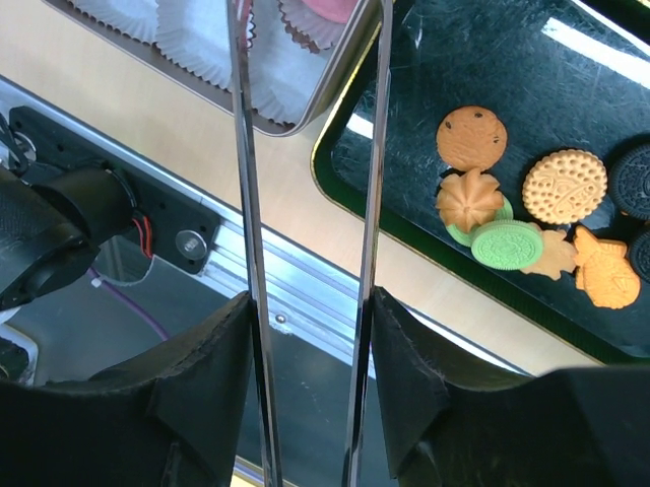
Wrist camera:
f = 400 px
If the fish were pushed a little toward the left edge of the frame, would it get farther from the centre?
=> no
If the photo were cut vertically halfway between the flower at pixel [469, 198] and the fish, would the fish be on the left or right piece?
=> right
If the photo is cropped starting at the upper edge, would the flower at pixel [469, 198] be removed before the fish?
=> yes
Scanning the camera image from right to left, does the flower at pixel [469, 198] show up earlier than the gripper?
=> yes
